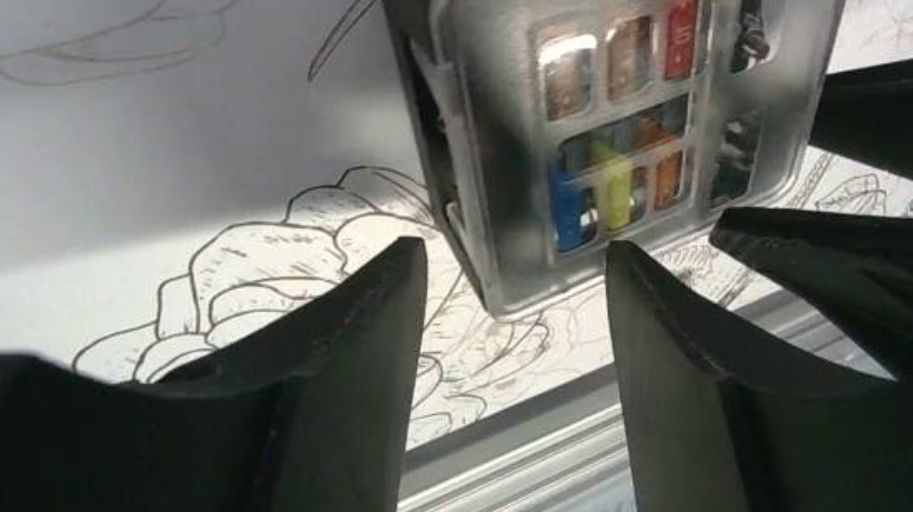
How far left or right should I steer the arm to line up with the fuse box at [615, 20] in millimeters?

23 mm to the right

Gripper aimed at the yellow fuse at [615, 165], within 14 mm?

nope

Along the direction of approach, how far does the fuse box lie ahead of the tips in millimeters?

12 mm

